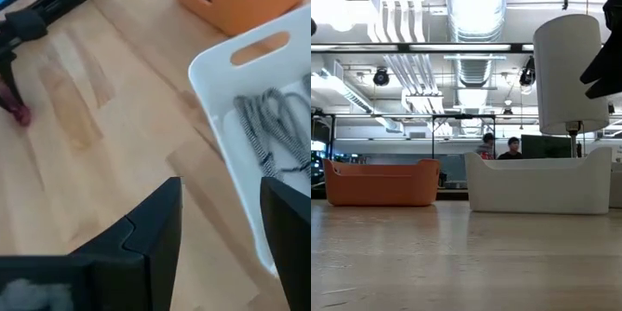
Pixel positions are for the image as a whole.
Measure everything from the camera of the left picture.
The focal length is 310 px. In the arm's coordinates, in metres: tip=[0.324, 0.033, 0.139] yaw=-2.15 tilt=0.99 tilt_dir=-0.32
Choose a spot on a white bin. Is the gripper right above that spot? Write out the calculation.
White bin: at (210, 69)
Spot straight below the gripper: (285, 271)
Offset right in the image ≈ -0.034 m
Offset up in the image ≈ 0.160 m
Image right, in the arm's axes = (cos(yaw), sin(yaw)) = (cos(-2.15), sin(-2.15)) = (-0.547, -0.837)
Image up, in the arm's axes = (-sin(yaw), cos(yaw)) = (0.837, -0.547)
Move = offset right × image right + offset up × image up = -0.034 × (-0.547, -0.837) + 0.160 × (0.837, -0.547) = (0.153, -0.059) m
Goal = tip + move = (0.324, 0.033) + (0.153, -0.059) = (0.477, -0.026) m
Length of the move = √(0.153² + (-0.059)²) = 0.164 m
Lined up (within 0.02 m)? 0.164 ≥ 0.02, so no
